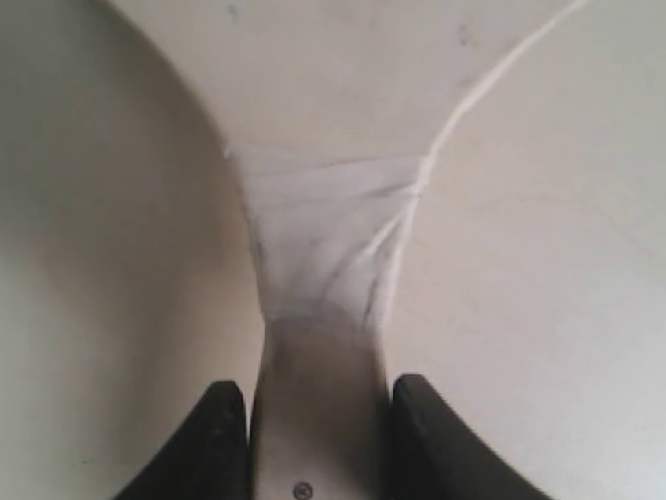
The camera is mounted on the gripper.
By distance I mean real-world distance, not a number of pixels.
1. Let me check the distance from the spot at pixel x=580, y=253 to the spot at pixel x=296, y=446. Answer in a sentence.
The spot at pixel x=580, y=253 and the spot at pixel x=296, y=446 sit about 84 millimeters from each other.
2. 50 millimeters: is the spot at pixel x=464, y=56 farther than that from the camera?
yes
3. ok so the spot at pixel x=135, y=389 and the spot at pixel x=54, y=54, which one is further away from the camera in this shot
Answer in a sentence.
In terms of distance to the camera, between the spot at pixel x=135, y=389 and the spot at pixel x=54, y=54 the larger belongs to the spot at pixel x=135, y=389.
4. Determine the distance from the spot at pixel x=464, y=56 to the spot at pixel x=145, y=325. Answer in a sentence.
The 3D distance between the spot at pixel x=464, y=56 and the spot at pixel x=145, y=325 comes to 89 millimeters.
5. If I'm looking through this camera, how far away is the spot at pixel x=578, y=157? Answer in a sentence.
In camera coordinates, the spot at pixel x=578, y=157 has a depth of 146 millimeters.
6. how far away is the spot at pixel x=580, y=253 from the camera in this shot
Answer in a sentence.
The z-distance from the camera to the spot at pixel x=580, y=253 is 152 millimeters.
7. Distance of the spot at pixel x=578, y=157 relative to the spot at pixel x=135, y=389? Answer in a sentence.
The spot at pixel x=135, y=389 and the spot at pixel x=578, y=157 sit about 111 millimeters from each other.
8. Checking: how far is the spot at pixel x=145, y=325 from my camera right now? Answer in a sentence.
As far as I can tell, the spot at pixel x=145, y=325 is 149 millimeters from the camera.
